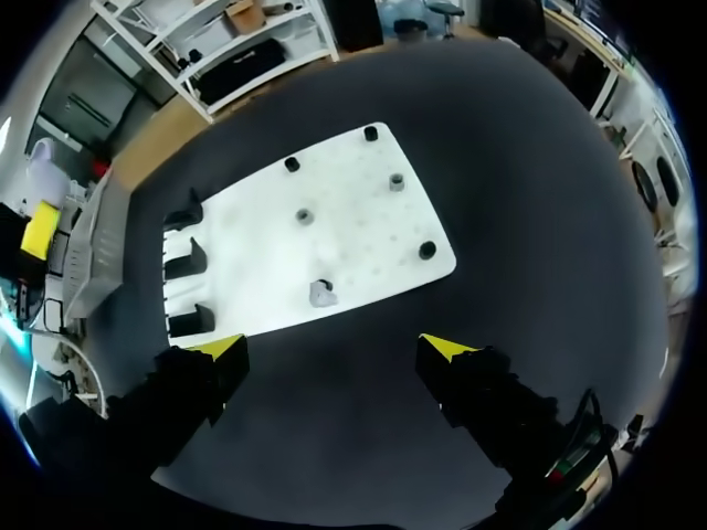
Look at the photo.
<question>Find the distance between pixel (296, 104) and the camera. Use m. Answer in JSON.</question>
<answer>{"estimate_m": 0.254}</answer>
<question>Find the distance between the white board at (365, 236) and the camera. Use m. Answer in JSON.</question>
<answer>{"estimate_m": 0.179}</answer>
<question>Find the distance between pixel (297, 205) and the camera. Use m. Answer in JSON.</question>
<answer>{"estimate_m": 0.201}</answer>
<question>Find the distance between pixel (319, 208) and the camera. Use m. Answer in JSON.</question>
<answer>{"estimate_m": 0.195}</answer>
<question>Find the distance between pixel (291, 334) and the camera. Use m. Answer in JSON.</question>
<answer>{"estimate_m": 0.180}</answer>
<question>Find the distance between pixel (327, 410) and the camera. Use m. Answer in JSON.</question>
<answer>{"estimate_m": 0.158}</answer>
